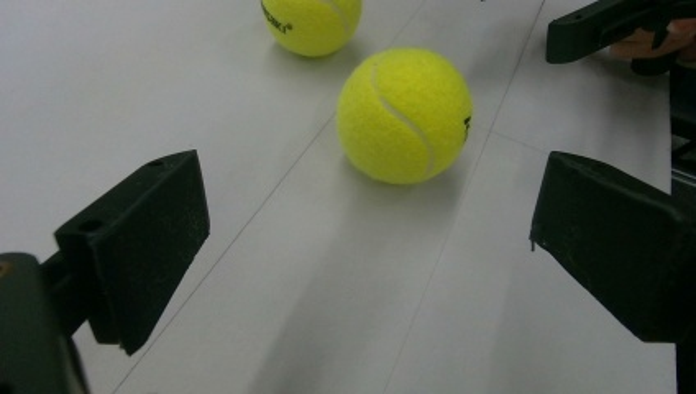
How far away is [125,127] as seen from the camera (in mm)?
209

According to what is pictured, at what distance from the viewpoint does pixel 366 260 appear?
0.172 meters

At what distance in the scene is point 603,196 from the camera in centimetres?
7.4

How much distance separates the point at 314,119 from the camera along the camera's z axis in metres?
0.223

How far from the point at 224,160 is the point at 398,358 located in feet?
0.448

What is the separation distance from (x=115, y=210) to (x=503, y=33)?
12.56 inches

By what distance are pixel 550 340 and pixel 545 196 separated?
100mm

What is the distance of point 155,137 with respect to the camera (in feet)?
0.676

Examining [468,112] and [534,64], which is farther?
[534,64]

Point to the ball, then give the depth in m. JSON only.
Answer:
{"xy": [402, 115], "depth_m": 0.152}

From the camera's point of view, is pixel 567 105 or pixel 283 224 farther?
pixel 567 105

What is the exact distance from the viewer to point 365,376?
0.143 m

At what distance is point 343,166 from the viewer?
0.204 metres

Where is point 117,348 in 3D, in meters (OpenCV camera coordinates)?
(-0.093, 0.061, 0.142)

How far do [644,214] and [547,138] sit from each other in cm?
18.3

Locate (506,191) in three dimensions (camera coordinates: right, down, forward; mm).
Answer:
(90, -3, 202)

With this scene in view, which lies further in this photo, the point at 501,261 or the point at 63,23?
the point at 63,23

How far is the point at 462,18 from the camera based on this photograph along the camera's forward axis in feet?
0.993
